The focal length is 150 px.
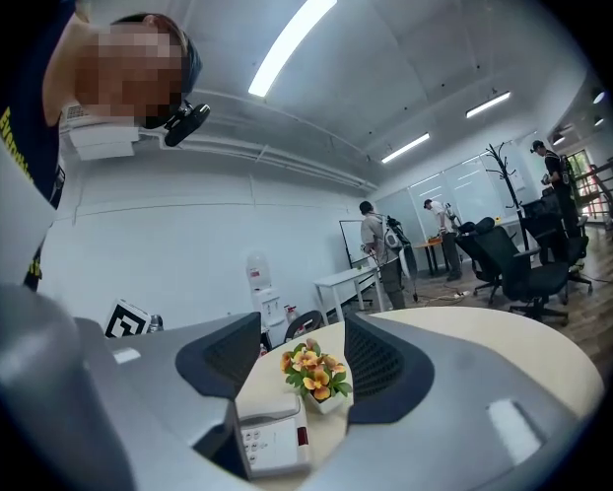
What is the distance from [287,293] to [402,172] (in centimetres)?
442.3

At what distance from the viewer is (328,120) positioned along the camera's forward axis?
8.242ft

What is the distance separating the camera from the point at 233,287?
5.835ft

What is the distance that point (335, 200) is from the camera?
3509 mm

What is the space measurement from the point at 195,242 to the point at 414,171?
5153 millimetres

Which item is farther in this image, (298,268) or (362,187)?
(362,187)

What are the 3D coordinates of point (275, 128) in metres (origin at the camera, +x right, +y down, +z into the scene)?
(-0.504, -1.927, 2.046)

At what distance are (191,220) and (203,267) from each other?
2.087ft

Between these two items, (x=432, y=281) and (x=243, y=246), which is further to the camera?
(x=432, y=281)

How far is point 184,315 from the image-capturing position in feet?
4.436

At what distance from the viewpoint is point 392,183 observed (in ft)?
12.874

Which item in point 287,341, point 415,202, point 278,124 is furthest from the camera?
point 415,202

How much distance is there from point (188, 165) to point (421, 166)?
5191 millimetres

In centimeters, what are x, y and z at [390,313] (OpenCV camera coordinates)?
(42.2, 33.9, 65.8)

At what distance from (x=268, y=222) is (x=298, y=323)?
5.159 feet

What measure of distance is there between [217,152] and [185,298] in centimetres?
189.0

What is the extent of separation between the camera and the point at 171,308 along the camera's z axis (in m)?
1.285

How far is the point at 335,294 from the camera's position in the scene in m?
1.754

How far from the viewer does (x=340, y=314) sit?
175.0cm

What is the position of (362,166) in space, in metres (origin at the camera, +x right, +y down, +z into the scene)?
(1.660, -2.343, 3.961)

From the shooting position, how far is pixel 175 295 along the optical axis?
1348 mm

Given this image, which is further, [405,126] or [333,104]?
[405,126]

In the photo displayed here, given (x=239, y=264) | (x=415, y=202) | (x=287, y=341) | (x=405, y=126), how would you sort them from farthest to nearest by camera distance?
(x=415, y=202)
(x=405, y=126)
(x=239, y=264)
(x=287, y=341)
